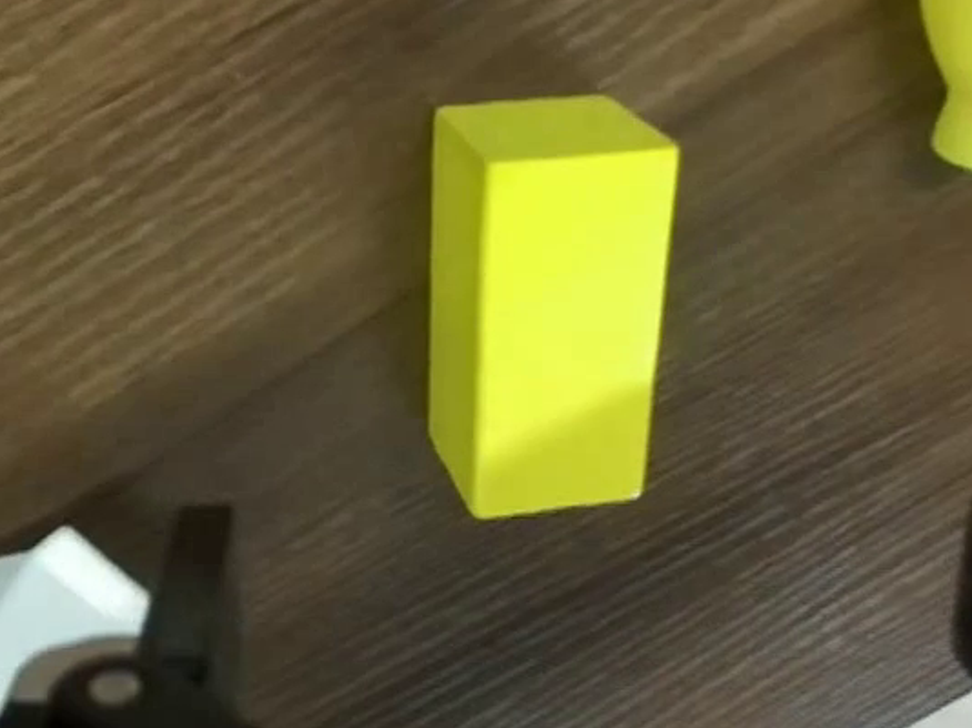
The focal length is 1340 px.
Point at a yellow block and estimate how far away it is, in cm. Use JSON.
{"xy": [550, 164], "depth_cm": 18.2}
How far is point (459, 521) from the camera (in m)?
0.248
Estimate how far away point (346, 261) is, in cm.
21.9
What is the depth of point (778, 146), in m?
0.226
